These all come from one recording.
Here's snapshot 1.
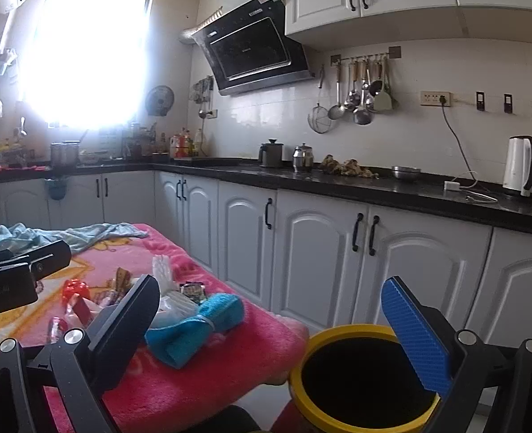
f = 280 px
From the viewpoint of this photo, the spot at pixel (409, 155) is 4 ft away.
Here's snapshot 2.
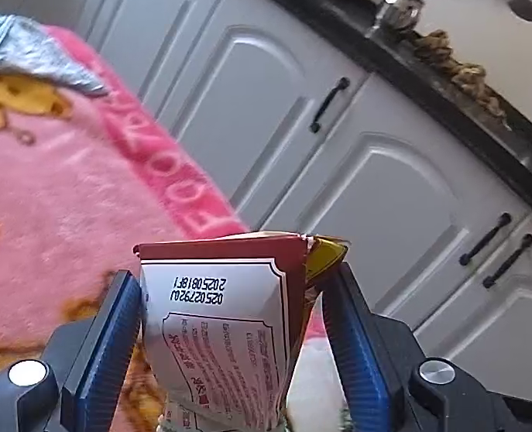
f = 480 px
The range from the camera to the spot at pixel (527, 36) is 4 ft.
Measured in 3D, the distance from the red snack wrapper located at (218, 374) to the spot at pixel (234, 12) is 3 ft.
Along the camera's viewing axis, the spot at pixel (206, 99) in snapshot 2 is 4 ft out.
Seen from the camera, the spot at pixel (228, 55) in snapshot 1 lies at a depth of 6 ft.
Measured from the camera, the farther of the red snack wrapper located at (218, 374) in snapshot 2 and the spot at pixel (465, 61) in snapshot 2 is the spot at pixel (465, 61) in snapshot 2.
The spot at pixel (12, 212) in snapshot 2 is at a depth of 1 ft.
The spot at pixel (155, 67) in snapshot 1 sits 7 ft from the camera.
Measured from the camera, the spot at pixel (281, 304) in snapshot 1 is 4 ft away.
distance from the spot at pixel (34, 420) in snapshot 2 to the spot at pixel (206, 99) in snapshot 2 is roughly 3 ft
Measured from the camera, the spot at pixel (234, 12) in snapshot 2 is 3 ft away.
